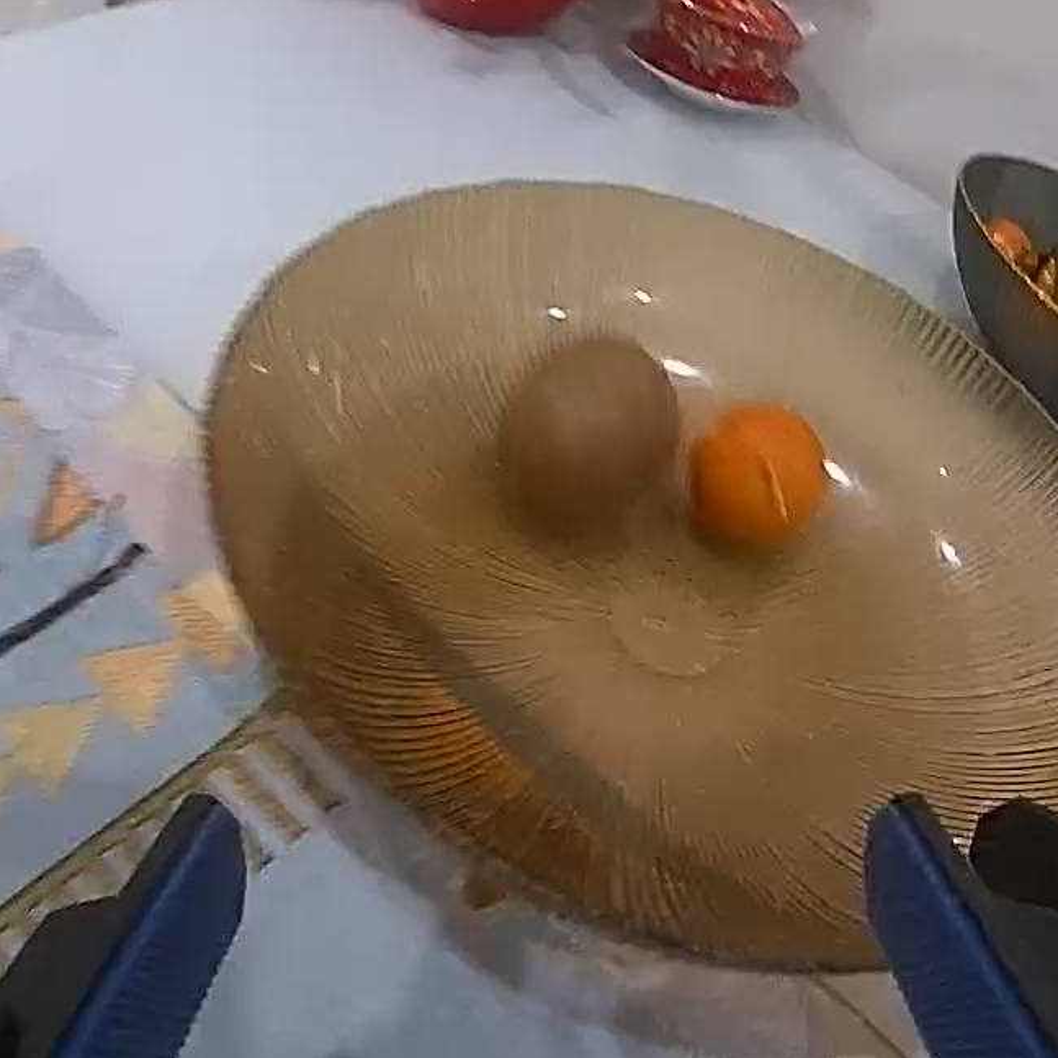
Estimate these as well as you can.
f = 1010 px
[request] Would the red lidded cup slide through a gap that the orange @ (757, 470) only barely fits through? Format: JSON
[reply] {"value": "no"}
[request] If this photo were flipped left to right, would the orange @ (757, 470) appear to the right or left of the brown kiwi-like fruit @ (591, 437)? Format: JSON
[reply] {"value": "left"}
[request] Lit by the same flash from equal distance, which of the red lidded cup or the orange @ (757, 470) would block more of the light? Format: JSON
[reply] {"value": "the red lidded cup"}
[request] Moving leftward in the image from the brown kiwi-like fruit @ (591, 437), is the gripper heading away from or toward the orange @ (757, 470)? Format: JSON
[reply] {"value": "away from"}
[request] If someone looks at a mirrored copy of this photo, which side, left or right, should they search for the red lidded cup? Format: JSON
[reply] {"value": "left"}
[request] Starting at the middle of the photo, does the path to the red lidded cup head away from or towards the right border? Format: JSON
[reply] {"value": "towards"}
